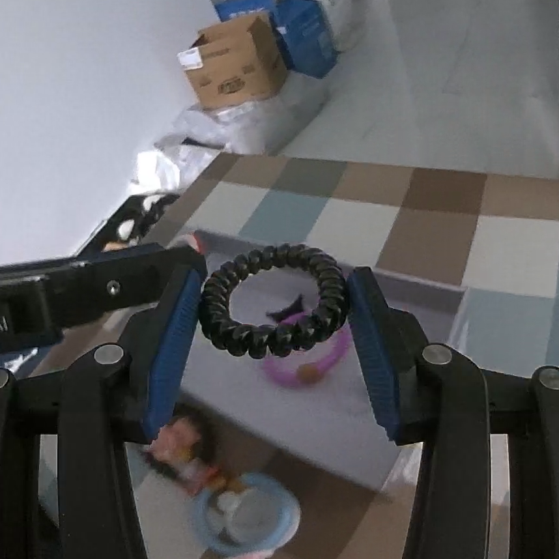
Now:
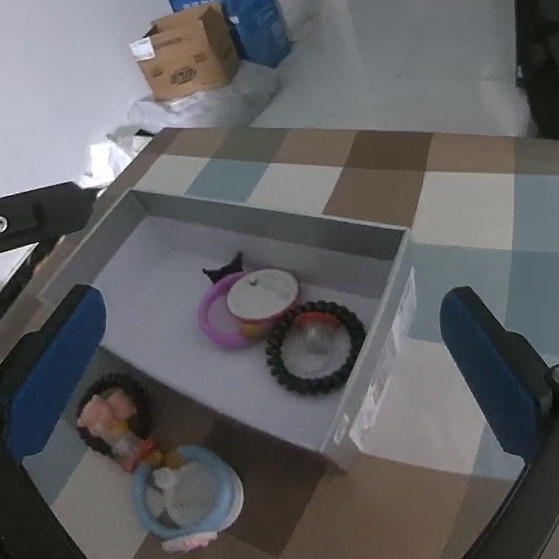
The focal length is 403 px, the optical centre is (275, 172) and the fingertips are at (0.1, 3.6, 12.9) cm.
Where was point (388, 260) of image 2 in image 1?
[448, 316]
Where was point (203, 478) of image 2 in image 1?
[264, 502]
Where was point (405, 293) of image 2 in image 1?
[459, 344]
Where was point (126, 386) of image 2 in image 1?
[191, 416]
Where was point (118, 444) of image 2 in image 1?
[185, 470]
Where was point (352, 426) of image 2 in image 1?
[406, 465]
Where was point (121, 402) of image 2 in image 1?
[186, 430]
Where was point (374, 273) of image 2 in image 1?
[435, 327]
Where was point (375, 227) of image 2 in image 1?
[438, 287]
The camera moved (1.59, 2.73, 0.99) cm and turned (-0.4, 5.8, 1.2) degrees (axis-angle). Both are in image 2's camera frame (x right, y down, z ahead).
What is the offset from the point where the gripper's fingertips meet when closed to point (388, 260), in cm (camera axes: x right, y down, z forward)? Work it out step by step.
Match in image 1: (448, 316)
Lens distortion: too large to triangulate
Estimated depth ≈ 17.8 cm
Right of the camera ≈ 5.2 cm
Down from the camera ≈ 4.1 cm
From the fingertips = (right, down, depth) − fingertips = (5.2, 4.1, 17.8) − (0.1, 3.6, 12.9) = (5.1, 0.5, 4.9) cm
Between the fingers? no
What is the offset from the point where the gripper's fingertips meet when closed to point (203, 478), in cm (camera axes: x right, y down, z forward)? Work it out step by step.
Match in image 1: (264, 502)
Lens distortion: too large to triangulate
Estimated depth ≈ 15.0 cm
Right of the camera ≈ -3.5 cm
Down from the camera ≈ 14.7 cm
From the fingertips = (right, down, depth) − fingertips = (-3.5, 14.7, 15.0) − (0.1, 3.6, 12.9) = (-3.6, 11.1, 2.1) cm
Between the fingers? no
